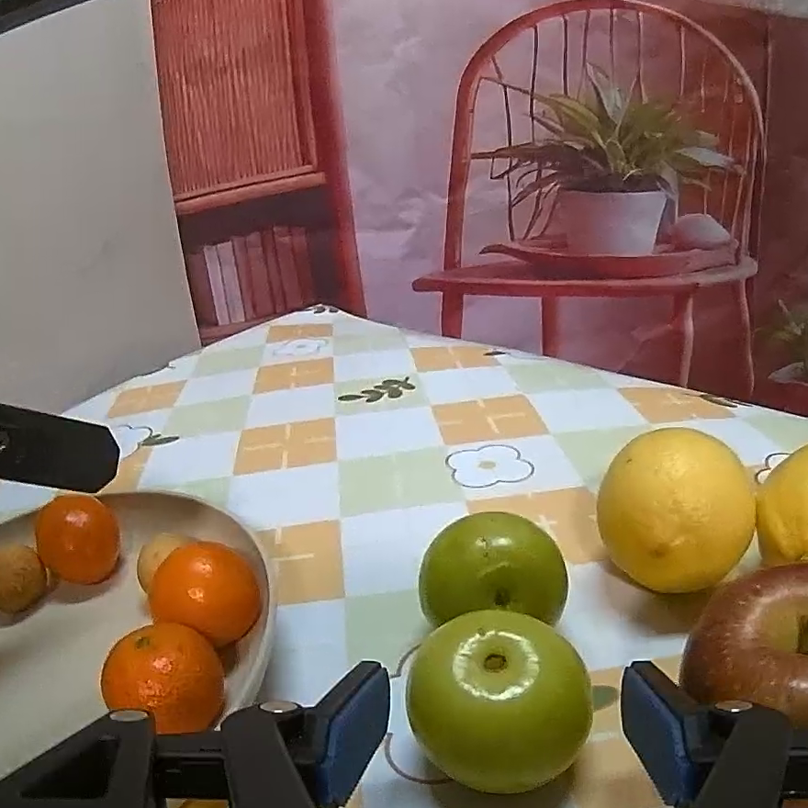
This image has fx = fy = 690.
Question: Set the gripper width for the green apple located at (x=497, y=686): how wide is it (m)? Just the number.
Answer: 0.040

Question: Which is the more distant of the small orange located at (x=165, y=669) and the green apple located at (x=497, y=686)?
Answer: small orange

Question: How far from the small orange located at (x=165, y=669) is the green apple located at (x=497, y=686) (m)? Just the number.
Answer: 0.099

